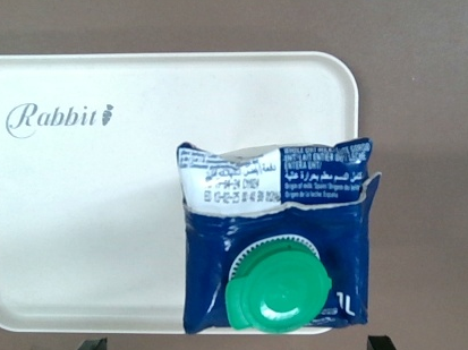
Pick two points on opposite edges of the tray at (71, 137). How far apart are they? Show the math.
Actual size: about 22.0 cm
Opposite edges: (157, 55), (161, 332)
Apparent size = sqrt((161 - 157)^2 + (332 - 55)^2) = 277 px
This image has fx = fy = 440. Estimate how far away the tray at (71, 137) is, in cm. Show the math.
Distance = focal length * actual size / apparent size = 440 * 22.0 / 277 = 34.9 cm
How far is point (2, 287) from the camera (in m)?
0.357
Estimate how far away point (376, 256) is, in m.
0.348
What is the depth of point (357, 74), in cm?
33.1
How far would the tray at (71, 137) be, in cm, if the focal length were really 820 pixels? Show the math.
Distance = focal length * actual size / apparent size = 820 * 22.0 / 277 = 65.1 cm
